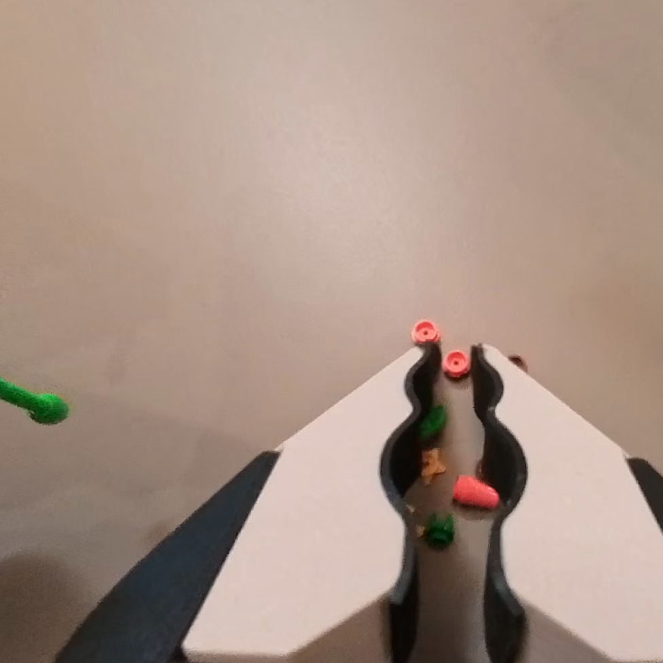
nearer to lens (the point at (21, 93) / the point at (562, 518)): point at (562, 518)
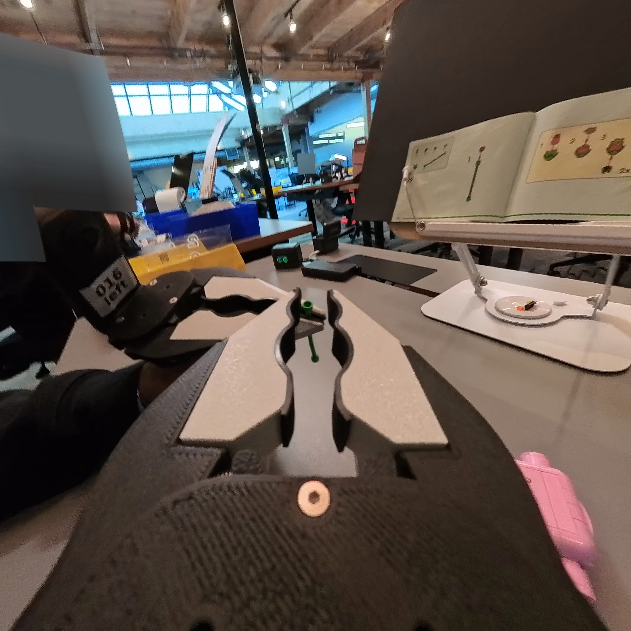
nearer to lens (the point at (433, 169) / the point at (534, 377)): point at (534, 377)
